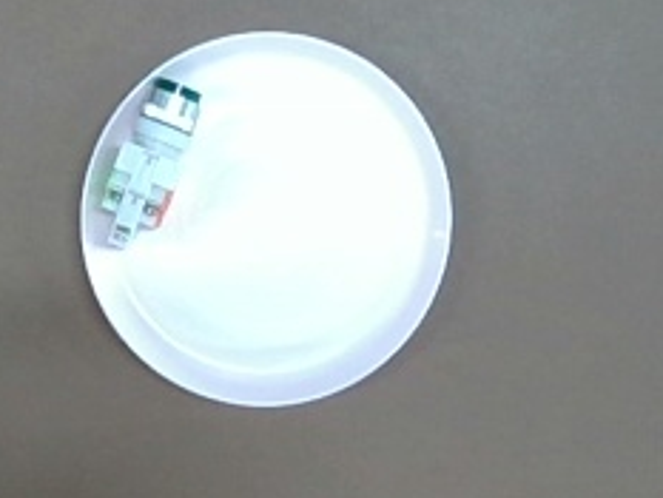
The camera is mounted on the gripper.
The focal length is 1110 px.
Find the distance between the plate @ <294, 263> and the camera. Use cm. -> around 56.7 cm
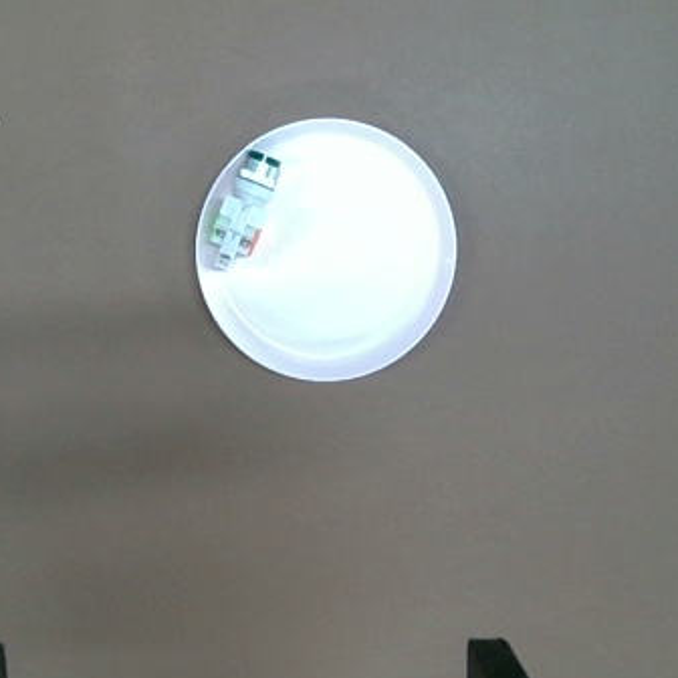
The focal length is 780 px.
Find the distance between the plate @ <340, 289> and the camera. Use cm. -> around 57.3 cm
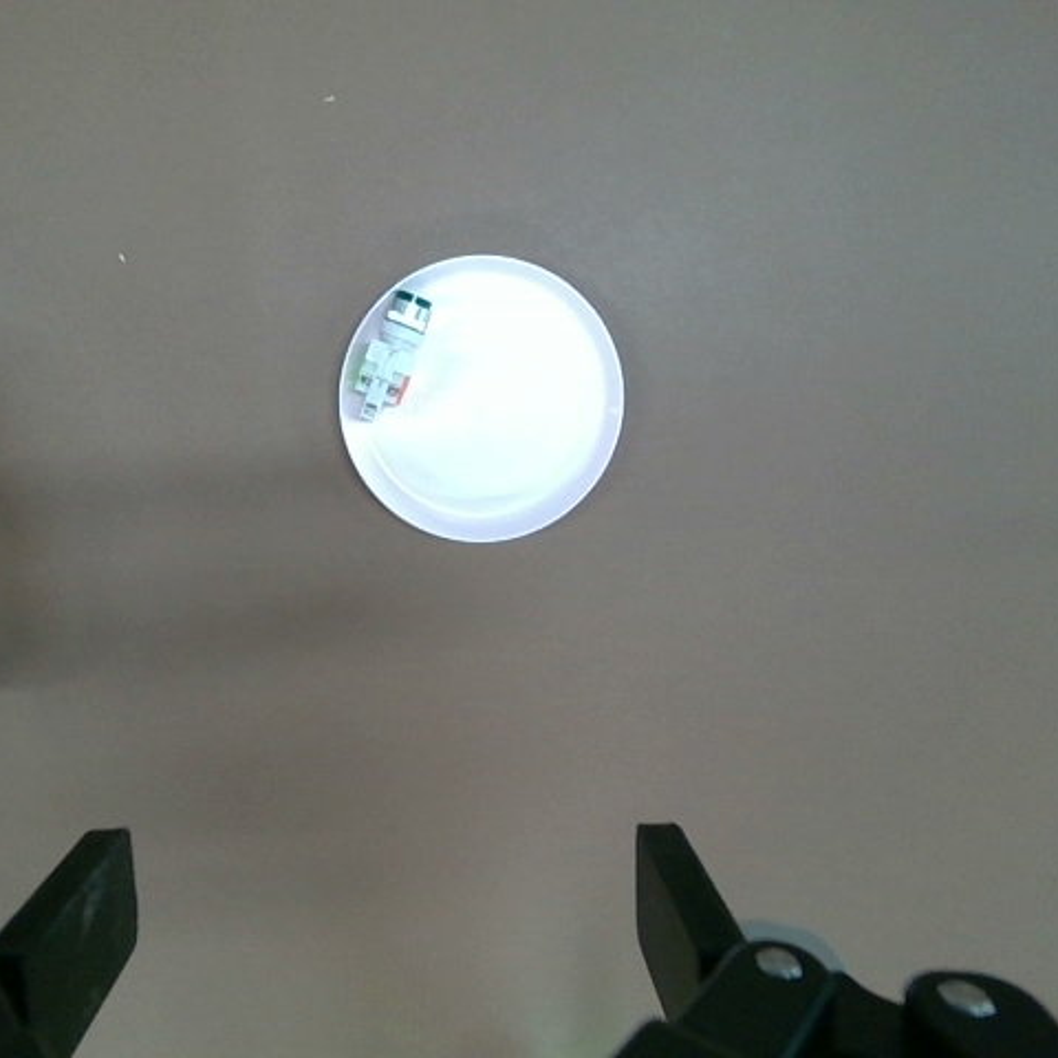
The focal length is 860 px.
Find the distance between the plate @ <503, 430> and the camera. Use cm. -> around 57.1 cm
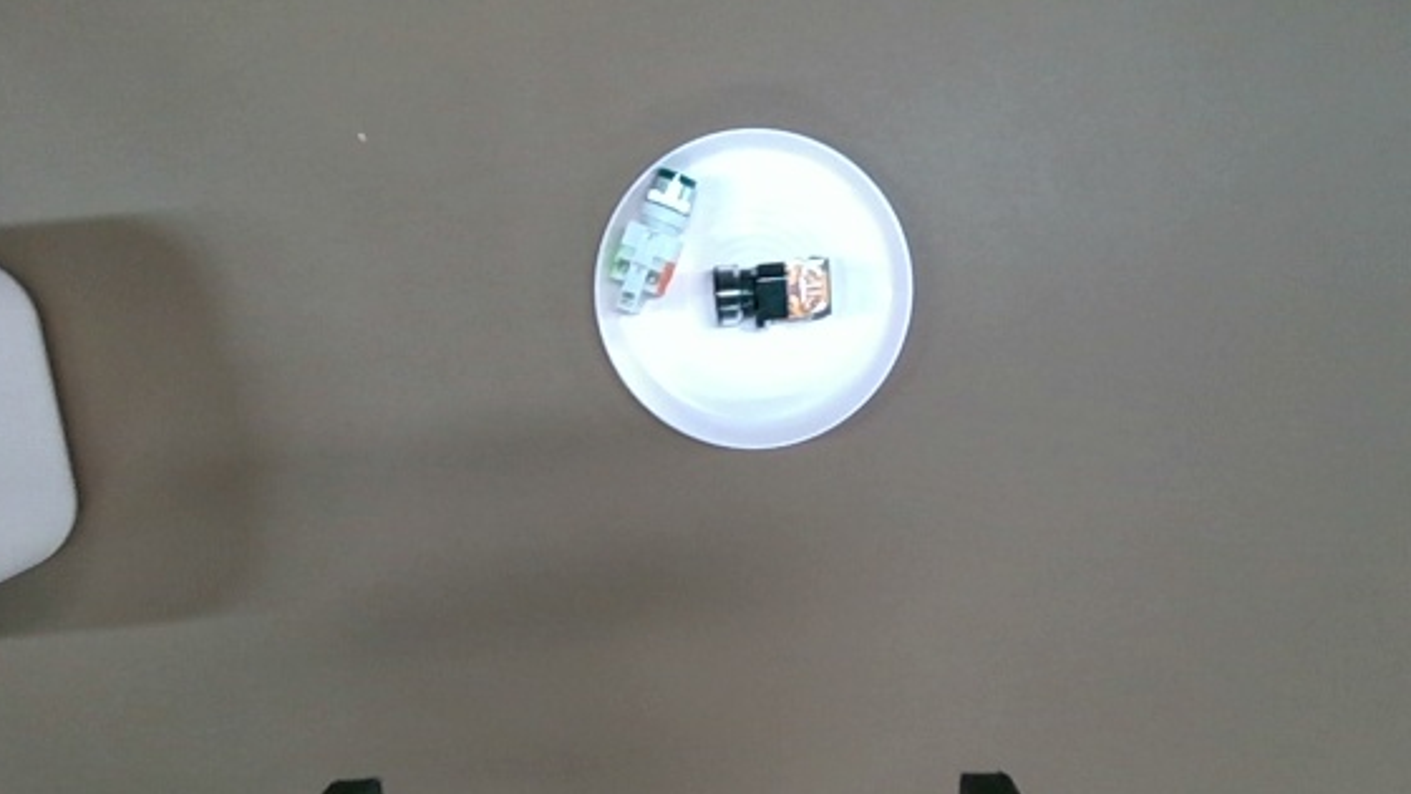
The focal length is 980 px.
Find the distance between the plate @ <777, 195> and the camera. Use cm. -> around 57.3 cm
